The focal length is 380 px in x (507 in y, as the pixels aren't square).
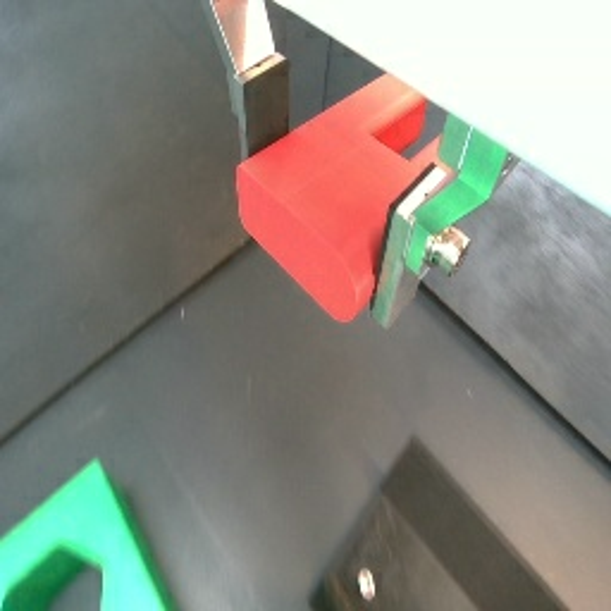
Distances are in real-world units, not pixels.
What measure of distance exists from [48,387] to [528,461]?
380 mm

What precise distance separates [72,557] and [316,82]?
378 mm

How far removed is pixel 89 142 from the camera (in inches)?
11.16

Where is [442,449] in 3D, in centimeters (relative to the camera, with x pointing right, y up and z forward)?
(11.6, -8.6, 29.9)

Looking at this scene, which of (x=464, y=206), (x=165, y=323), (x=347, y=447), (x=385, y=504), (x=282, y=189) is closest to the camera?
(x=464, y=206)

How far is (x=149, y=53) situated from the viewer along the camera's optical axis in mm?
302

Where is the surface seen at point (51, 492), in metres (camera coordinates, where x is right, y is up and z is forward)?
(-0.173, -0.097, 0.260)

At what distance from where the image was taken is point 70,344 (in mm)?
286

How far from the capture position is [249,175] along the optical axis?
14.8cm

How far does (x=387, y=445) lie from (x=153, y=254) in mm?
227

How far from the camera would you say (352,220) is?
13.5cm

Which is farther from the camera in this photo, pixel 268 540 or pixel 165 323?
pixel 165 323

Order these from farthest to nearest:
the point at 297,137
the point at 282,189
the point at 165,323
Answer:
the point at 165,323
the point at 297,137
the point at 282,189

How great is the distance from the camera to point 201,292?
0.35m

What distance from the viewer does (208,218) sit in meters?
0.34

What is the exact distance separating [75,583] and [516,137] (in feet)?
0.96

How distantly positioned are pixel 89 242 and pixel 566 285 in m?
0.39

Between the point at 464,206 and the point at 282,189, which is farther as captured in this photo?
the point at 282,189

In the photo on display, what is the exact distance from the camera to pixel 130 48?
0.29 m

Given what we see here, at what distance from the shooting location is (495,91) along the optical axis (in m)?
0.07

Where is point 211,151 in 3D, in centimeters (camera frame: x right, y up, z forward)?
(-7.9, 10.7, 34.0)

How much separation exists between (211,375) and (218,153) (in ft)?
0.50

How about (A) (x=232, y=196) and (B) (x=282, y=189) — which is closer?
(B) (x=282, y=189)
